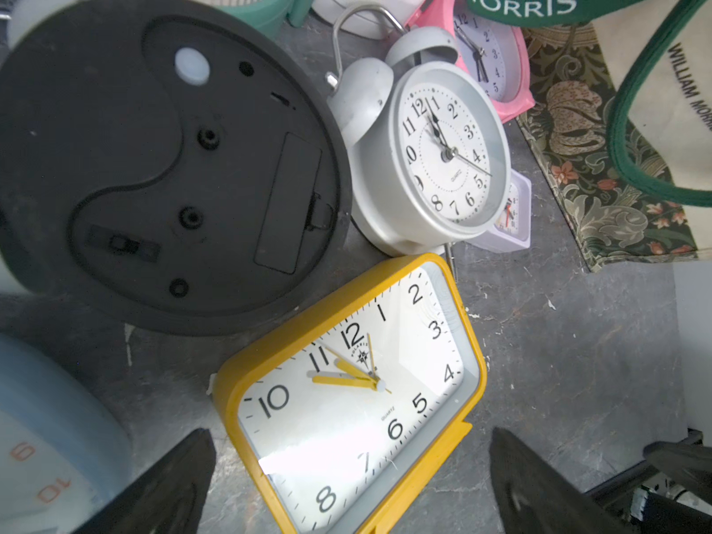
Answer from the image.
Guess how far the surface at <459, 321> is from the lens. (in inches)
7.7in
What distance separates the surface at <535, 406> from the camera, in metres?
0.292m
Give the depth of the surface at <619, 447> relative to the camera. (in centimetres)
37.5cm
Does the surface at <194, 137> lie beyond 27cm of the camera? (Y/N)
N
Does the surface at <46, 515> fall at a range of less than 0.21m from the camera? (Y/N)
Y
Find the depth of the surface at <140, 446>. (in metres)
0.133m
